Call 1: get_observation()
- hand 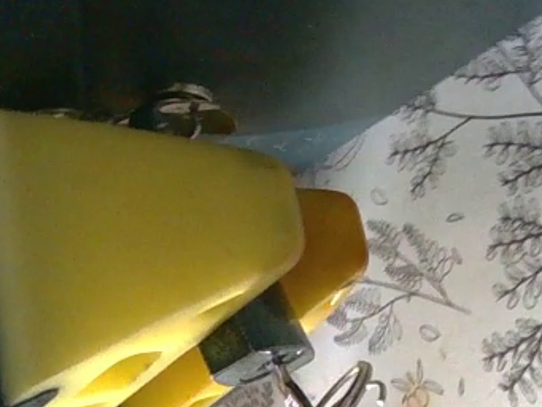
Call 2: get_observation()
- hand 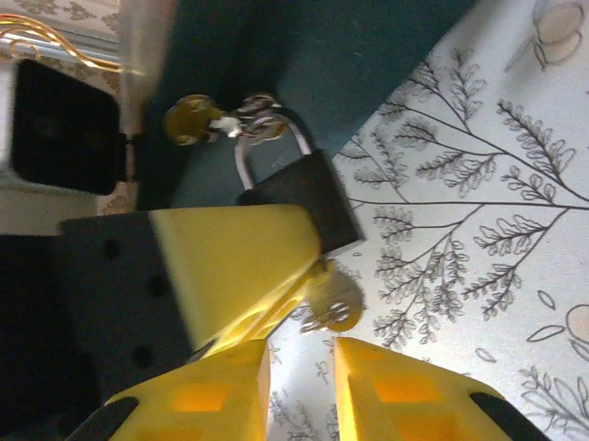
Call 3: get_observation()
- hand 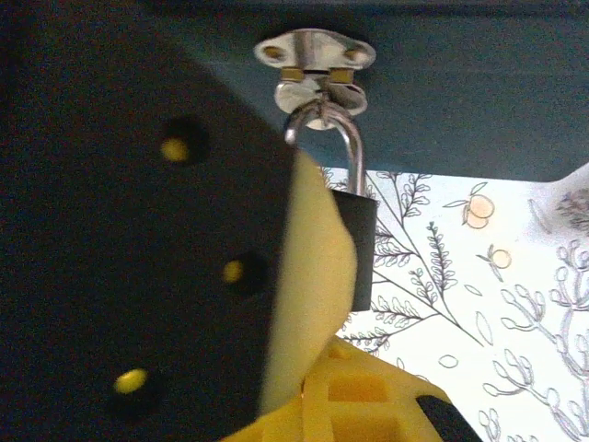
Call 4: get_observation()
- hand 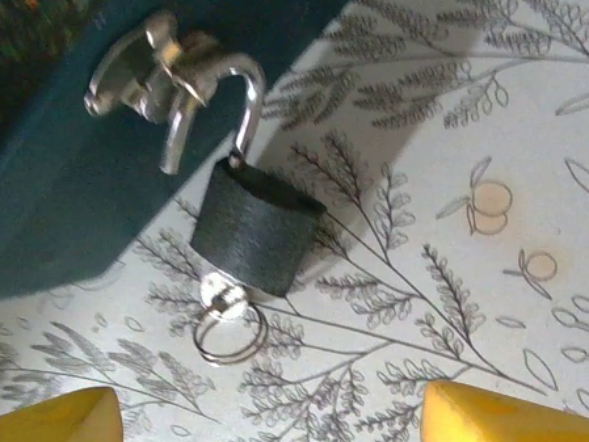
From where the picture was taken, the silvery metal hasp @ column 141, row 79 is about 9.4 cm away.
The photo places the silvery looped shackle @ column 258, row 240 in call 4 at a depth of 13.3 cm.
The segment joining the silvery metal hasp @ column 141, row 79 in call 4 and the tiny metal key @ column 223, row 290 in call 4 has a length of 7.8 cm.
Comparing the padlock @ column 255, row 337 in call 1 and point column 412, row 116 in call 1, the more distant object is point column 412, row 116 in call 1.
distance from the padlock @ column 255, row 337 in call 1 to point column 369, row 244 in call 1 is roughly 7.6 cm
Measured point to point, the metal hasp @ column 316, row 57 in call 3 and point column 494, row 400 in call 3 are 12.1 cm apart.
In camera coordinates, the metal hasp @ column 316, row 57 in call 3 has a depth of 7.6 cm.
